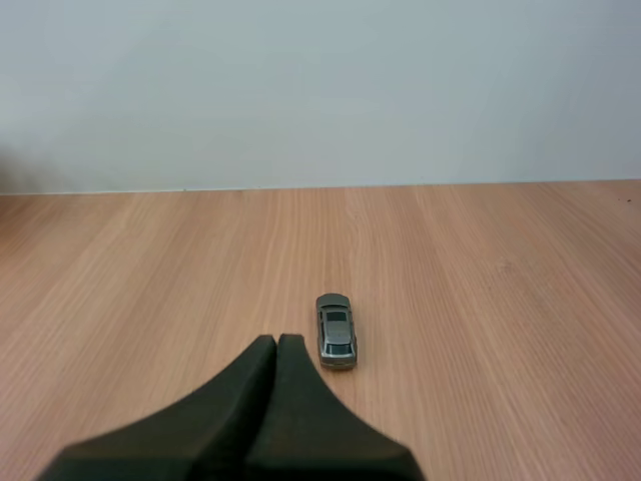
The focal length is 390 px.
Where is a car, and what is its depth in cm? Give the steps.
Position in the image: (337, 335)
Endpoints: (319, 331), (354, 330)
Apparent size = √((354 - 319)² + (331 - 330)²) = 35 px
Actual size ≈ 2.4 cm
Distance from the camera = focal length · actual size / apparent size = 390 · 2.4 / 35 = 26.7 cm
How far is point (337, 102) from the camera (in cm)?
42.9
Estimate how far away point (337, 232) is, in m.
0.401
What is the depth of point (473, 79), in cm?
41.5
